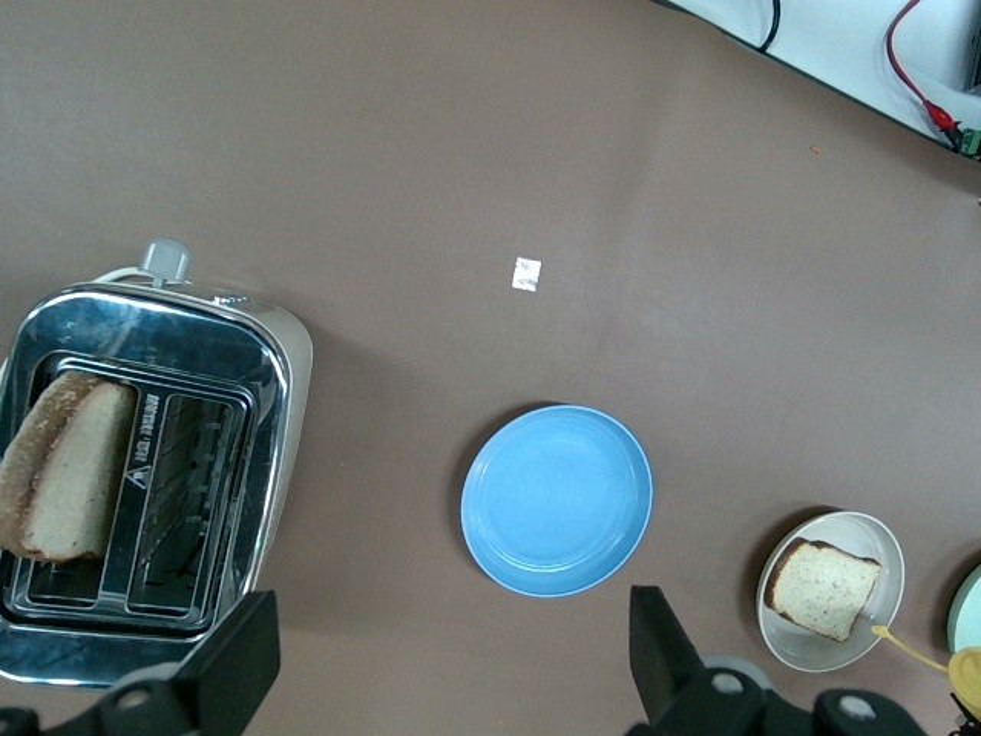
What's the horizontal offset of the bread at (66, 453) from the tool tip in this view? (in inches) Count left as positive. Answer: 8.5
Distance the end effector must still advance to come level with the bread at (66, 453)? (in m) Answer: 0.145
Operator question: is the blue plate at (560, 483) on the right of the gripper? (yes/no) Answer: yes
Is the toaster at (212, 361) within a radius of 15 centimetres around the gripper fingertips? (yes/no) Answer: no
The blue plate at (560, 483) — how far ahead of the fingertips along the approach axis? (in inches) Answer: 17.0
